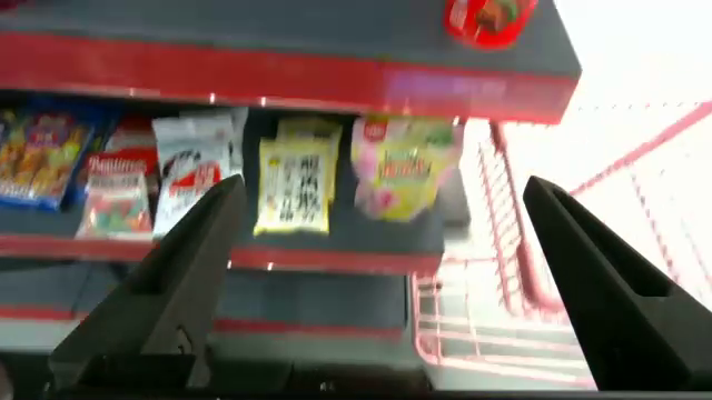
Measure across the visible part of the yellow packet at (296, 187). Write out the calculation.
Actual size ≈ 12.3 cm
Opposite edges: (259, 187), (327, 188)
Apparent size = √((327 − 259)² + (188 − 187)²) = 68 px
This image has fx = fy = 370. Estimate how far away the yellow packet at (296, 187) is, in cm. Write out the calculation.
Distance = focal length × actual size / apparent size = 370 × 12.3 / 68 = 66.9 cm
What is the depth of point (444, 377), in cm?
103.0
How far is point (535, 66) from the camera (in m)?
0.281
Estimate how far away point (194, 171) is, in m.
0.653
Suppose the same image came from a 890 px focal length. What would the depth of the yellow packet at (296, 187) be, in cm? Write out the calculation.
Distance = focal length × actual size / apparent size = 890 × 12.3 / 68 = 161.0 cm
